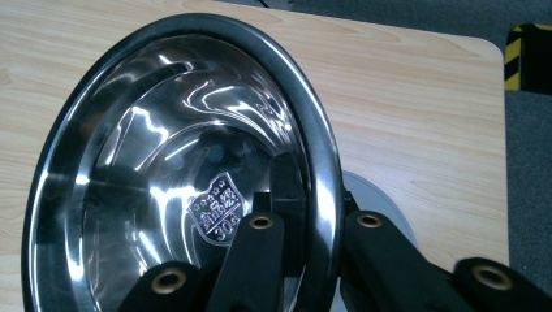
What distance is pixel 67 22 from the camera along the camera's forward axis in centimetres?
38.0

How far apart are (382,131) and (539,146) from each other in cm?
102.5

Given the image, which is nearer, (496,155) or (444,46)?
(496,155)

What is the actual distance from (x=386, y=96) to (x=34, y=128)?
0.387 meters

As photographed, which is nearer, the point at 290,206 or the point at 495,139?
the point at 290,206

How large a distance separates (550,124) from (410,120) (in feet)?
3.507

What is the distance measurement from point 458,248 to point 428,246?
0.025 metres

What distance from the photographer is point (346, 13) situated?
1172 mm

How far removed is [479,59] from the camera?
31.3 cm

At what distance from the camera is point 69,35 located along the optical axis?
36.9 cm

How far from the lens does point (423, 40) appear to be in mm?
327

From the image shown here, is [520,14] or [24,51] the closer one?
[24,51]

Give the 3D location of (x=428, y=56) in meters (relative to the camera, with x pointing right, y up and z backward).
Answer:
(0.173, 0.112, -0.317)

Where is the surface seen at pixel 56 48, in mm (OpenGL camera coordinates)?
(-281, 138, -361)

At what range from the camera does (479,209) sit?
0.250 metres

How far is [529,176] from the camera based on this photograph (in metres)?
0.909

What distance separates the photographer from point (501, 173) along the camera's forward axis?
261 millimetres

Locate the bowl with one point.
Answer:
(163, 161)
